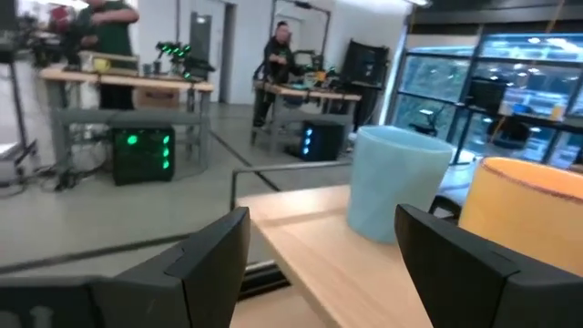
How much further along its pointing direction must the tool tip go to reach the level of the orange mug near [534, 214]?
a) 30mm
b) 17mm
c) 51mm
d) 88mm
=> c) 51mm
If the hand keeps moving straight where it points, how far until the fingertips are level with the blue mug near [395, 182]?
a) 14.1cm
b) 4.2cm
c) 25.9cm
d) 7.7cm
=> a) 14.1cm
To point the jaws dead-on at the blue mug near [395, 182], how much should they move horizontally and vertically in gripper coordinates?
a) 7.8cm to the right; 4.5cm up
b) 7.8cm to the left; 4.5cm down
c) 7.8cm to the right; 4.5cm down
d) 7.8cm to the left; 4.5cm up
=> c) 7.8cm to the right; 4.5cm down
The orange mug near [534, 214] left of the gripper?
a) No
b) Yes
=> a) No
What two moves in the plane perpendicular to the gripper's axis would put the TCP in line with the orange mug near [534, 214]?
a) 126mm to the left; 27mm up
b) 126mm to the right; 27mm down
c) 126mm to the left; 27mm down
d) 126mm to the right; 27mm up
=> b) 126mm to the right; 27mm down
